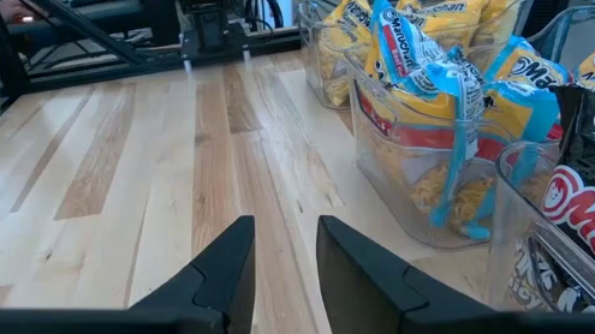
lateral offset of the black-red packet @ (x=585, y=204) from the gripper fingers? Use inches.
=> 4.0 inches right
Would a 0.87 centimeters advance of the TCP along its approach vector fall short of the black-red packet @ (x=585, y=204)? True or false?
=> true
